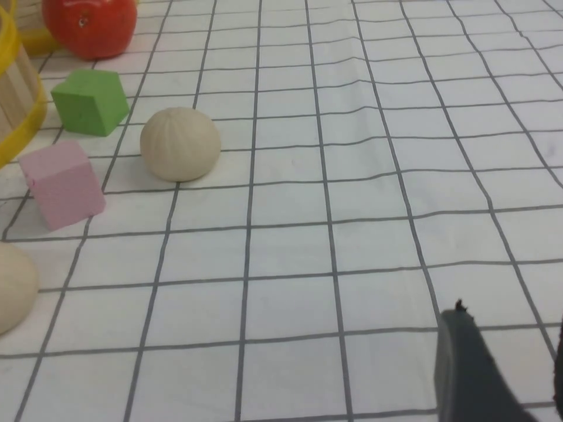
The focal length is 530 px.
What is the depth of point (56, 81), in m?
0.458
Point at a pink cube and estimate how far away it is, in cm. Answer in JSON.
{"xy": [63, 184], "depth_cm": 30.5}
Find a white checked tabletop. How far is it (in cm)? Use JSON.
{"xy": [447, 116], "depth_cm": 39.1}
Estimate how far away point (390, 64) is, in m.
0.454
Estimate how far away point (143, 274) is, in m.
0.292
